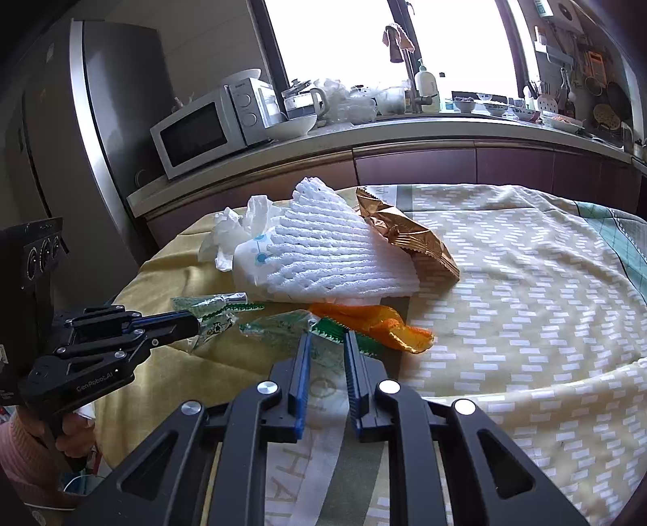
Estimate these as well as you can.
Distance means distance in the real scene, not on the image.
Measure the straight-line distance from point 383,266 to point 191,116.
89.6 centimeters
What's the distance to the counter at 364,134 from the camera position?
52.4 centimeters
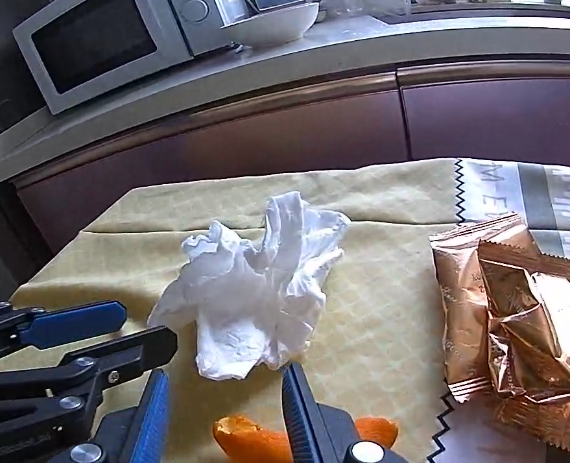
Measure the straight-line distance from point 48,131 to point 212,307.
69.3 centimeters
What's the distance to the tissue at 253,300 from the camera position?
19.1 centimeters
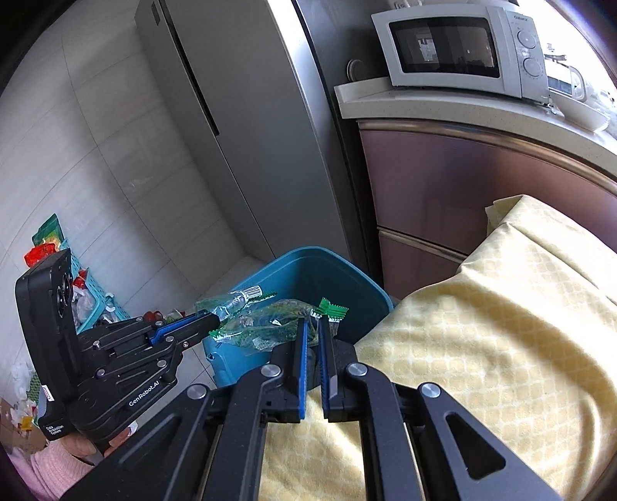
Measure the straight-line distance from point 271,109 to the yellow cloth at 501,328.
61.5 centimeters
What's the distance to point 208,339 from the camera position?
25.6 centimeters
